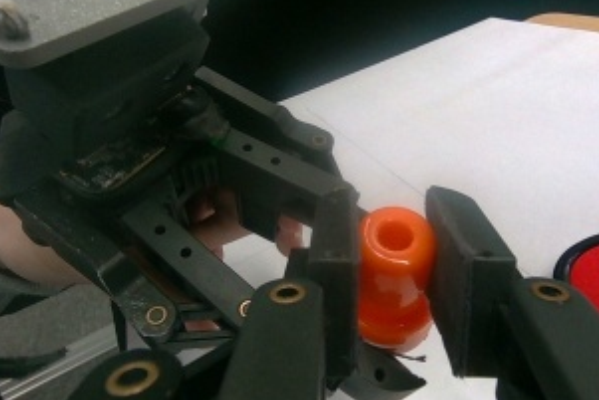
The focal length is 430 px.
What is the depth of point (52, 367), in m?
1.226
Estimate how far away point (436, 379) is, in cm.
18.2
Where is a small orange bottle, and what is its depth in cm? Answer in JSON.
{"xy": [397, 233], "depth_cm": 10.0}
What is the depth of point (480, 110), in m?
0.370
